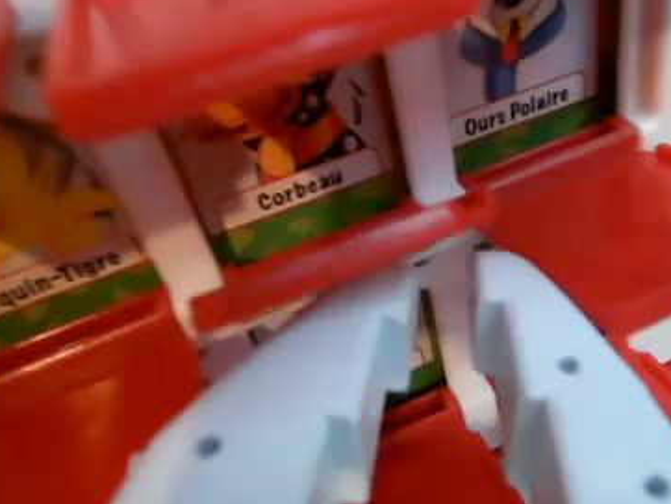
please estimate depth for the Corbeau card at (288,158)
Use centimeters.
~7.8 centimetres

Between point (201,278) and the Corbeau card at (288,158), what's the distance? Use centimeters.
~1.7 centimetres

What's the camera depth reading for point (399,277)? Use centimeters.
~8.1 centimetres

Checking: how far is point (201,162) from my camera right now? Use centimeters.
~7.4 centimetres

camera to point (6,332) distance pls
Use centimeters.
~8.0 centimetres

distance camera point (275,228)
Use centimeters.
~8.3 centimetres

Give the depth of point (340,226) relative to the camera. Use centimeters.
~8.6 centimetres

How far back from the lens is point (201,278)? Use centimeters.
~7.7 centimetres

